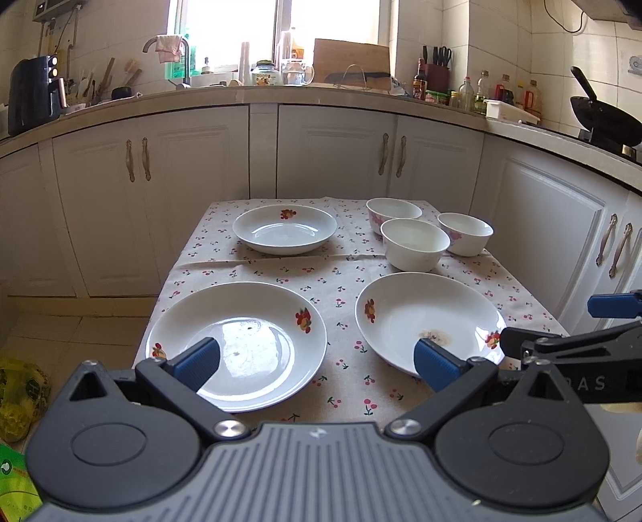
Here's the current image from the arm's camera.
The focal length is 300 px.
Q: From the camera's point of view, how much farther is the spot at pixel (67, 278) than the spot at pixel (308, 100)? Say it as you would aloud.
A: seventeen centimetres
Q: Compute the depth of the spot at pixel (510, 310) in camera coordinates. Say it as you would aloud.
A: thirty-six centimetres
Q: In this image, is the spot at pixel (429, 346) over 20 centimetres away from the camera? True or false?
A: false
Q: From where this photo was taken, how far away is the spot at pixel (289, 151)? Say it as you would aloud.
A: eighty-six centimetres
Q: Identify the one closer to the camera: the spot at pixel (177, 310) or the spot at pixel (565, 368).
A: the spot at pixel (565, 368)
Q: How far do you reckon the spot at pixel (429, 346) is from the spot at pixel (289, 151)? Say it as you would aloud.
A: eighty-five centimetres
